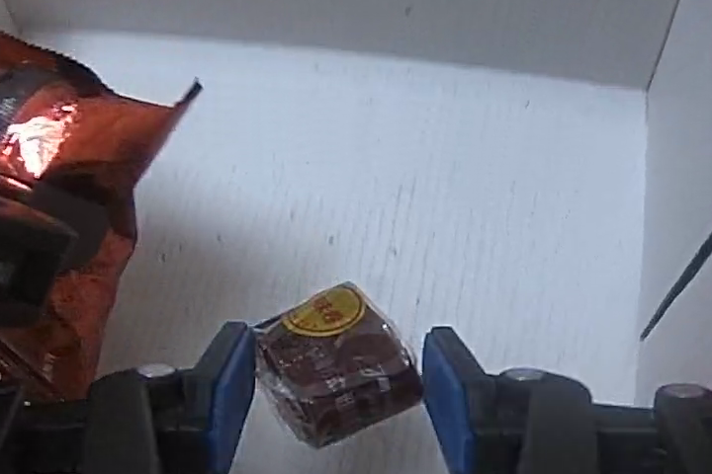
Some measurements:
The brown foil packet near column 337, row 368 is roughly 2.8 centimetres across.
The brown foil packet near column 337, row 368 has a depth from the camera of 14.3 centimetres.
